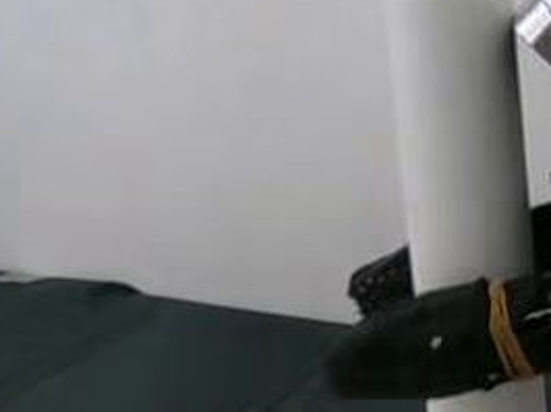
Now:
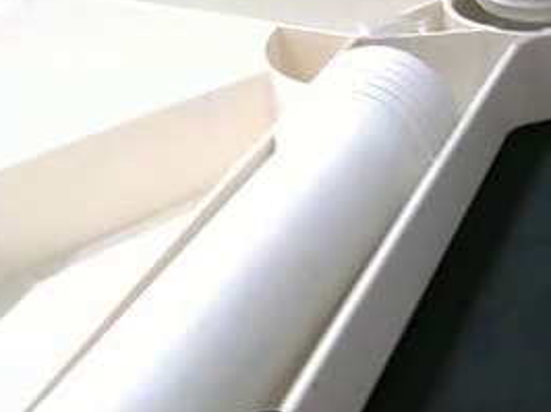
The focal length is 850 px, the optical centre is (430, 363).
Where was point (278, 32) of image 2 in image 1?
out of view
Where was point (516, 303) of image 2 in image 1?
out of view
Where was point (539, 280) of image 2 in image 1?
out of view
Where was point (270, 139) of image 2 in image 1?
out of view
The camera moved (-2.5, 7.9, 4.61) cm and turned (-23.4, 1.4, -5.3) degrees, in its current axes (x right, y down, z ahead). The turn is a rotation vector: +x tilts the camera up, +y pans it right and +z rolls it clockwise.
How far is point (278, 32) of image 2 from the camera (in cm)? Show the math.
Match in image 1: out of view, so can't triangulate
Depth by eye ≈ 26.6 cm
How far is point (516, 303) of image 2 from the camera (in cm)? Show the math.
Match in image 1: out of view, so can't triangulate
Depth by eye ≈ 21.2 cm
